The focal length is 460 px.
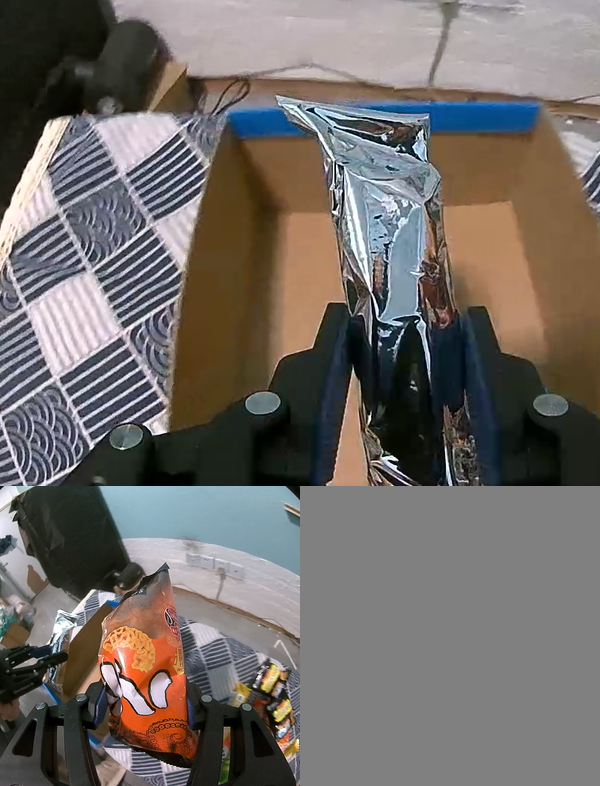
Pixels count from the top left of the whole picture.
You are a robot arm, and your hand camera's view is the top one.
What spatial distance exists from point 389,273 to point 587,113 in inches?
40.15

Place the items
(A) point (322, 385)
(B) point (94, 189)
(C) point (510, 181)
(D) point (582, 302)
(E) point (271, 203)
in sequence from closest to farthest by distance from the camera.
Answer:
(A) point (322, 385) → (D) point (582, 302) → (C) point (510, 181) → (E) point (271, 203) → (B) point (94, 189)

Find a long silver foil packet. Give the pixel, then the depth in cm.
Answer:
[395, 262], 10.7 cm

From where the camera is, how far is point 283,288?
0.351m

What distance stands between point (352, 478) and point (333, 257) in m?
0.169

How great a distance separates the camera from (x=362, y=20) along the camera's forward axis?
811 mm

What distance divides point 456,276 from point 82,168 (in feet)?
1.185

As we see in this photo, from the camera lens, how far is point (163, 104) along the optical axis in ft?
2.949

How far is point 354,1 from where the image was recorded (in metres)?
0.775

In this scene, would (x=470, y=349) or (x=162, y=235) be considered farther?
(x=162, y=235)

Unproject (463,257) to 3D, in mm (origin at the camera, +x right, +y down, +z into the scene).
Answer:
(126, 12, 342)

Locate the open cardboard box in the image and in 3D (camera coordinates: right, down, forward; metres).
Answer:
(249,286), at (-0.038, 0.032, 0.340)

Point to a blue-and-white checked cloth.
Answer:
(83,279)

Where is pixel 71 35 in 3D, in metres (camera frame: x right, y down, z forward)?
(-0.482, -0.390, 0.774)

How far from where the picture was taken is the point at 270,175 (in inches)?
13.85

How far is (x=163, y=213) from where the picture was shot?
403mm

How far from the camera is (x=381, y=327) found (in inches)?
4.15

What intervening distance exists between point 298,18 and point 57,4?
0.493 m

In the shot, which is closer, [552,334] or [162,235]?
[552,334]

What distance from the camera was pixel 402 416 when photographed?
0.103m
